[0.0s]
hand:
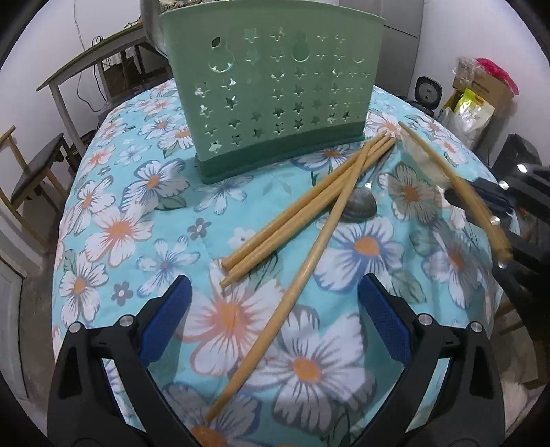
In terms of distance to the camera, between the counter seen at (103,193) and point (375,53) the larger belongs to the counter seen at (103,193).
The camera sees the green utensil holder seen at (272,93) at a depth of 13.8 centimetres.
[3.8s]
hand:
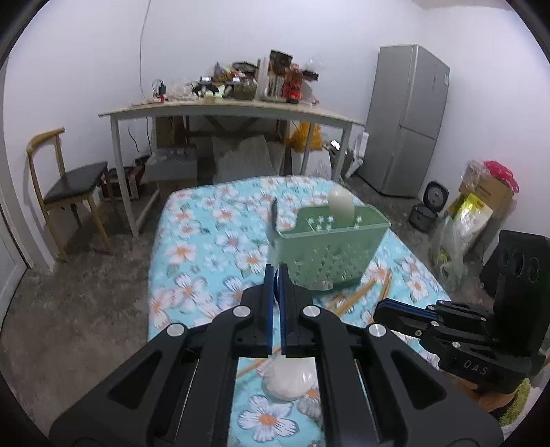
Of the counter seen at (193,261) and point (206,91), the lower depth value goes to the counter seen at (193,261).
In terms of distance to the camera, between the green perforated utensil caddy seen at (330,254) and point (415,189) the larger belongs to point (415,189).
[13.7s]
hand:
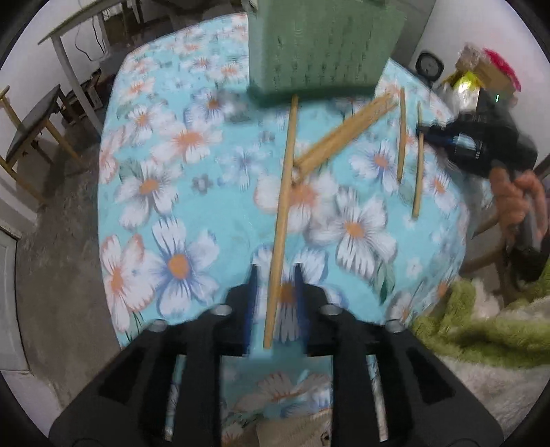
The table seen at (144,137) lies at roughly 17.2 centimetres from the camera.
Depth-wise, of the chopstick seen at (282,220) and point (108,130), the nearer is the chopstick seen at (282,220).
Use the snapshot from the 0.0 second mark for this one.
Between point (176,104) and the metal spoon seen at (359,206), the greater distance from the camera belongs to point (176,104).
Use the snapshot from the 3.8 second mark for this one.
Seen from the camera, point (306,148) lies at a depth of 143.4 centimetres.
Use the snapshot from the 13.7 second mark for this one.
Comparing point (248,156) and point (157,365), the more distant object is point (248,156).
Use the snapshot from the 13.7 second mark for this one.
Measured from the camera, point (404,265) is 14.6 centimetres away.
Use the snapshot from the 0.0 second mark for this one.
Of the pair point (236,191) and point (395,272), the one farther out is point (236,191).
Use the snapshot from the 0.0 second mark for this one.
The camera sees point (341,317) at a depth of 10.1 centimetres.
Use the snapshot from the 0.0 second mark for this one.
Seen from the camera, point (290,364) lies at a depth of 8.8 centimetres.
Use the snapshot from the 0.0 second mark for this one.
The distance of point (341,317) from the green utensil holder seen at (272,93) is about 15.6 centimetres.
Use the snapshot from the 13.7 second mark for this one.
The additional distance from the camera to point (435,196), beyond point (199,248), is 4.2 centimetres.
